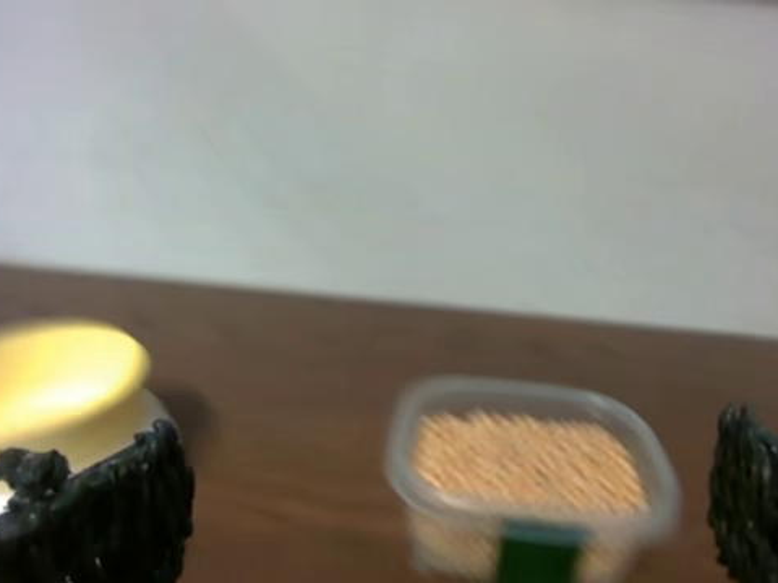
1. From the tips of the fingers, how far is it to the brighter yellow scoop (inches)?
14.5 inches
